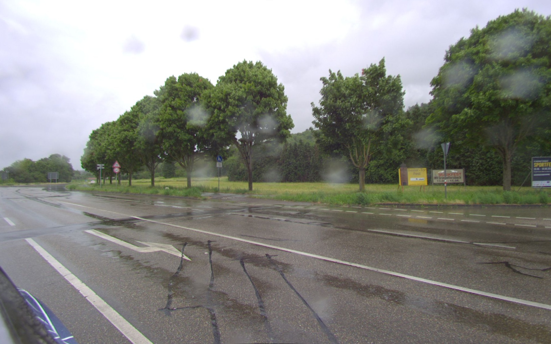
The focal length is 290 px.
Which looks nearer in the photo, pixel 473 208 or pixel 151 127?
pixel 473 208

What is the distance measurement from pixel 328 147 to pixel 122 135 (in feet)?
85.6

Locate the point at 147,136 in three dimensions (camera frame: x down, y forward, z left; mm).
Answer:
(-3404, 29232, 12665)

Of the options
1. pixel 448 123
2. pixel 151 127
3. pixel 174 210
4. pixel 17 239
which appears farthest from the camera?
pixel 151 127

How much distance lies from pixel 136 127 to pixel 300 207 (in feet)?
88.4

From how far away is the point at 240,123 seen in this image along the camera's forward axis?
21.7 metres

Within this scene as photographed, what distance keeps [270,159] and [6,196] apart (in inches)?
1815

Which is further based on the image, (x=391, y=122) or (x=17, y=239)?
(x=391, y=122)

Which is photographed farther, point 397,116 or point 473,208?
point 397,116

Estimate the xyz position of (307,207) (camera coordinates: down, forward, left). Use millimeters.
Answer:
(2090, 16851, -2126)

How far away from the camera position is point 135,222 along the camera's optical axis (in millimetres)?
9347

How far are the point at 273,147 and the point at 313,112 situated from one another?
660 cm

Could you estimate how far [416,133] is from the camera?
44266 millimetres

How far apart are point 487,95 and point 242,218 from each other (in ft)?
52.7

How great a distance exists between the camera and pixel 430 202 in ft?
46.3

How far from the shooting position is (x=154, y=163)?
123 feet

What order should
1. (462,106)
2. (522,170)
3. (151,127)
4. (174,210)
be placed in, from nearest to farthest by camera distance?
(174,210) < (462,106) < (151,127) < (522,170)

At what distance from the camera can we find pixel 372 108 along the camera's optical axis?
19674 millimetres

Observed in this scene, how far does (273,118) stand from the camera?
22.0m

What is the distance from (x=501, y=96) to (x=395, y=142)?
6166 millimetres

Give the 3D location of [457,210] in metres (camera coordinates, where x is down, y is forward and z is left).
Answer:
(1.84, 13.82, -8.98)

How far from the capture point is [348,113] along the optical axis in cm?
1908

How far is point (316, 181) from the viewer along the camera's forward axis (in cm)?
5448
